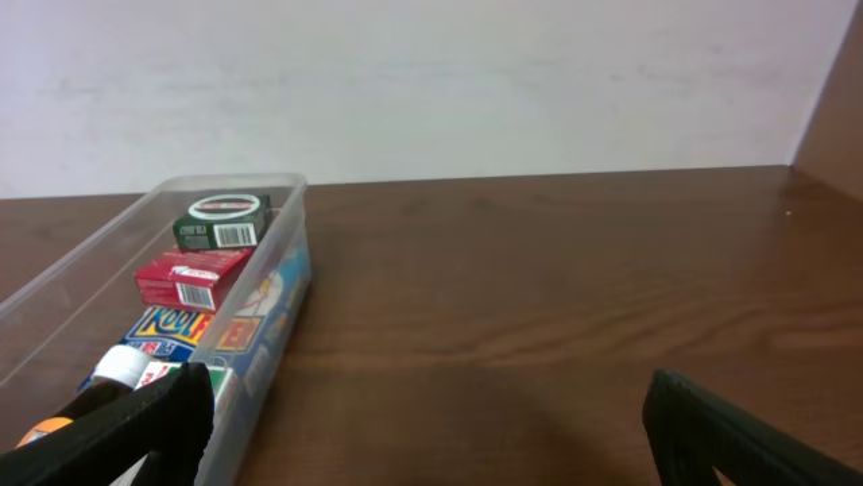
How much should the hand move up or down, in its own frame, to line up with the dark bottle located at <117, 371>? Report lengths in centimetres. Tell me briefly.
Go 10.1 centimetres down.
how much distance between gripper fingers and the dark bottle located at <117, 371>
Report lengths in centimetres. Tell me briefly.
Roughly 23.9 centimetres.
